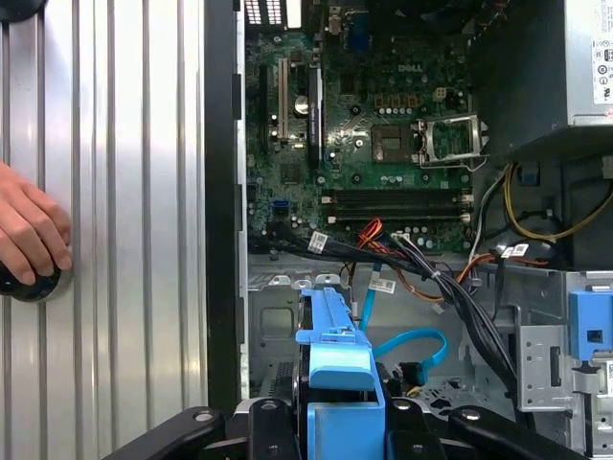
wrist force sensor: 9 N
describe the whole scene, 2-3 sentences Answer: An opened computer case lies on a ribbed metallic surface, showing a green circuit board, a metal power supply box and bundles of cables. A black gripper reaches in from the bottom, near a bright blue plastic part. On the left, a hand rests on a dark object.
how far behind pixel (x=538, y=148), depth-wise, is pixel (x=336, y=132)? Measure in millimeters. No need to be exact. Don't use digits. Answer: seventy-seven millimetres
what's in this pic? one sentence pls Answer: An open desktop computer case with its green motherboard and cables exposed, with a gripper at the bottom edge and a person's hand at the left.
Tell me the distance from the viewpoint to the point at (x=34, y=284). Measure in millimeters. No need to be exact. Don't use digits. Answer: three hundred eighty-two millimetres
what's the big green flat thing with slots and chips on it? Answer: A computer motherboard
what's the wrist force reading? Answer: 9 N
